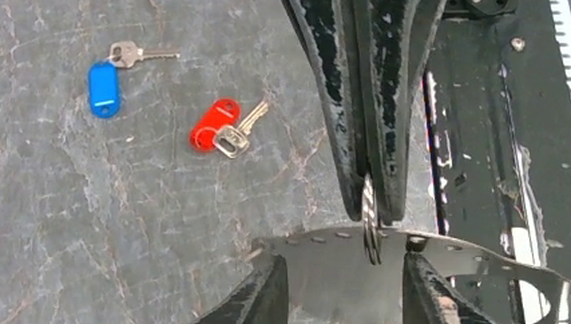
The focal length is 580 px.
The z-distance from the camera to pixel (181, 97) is 0.460 metres.
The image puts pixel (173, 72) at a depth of 0.470 metres.
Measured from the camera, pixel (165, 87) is 0.464 metres away.
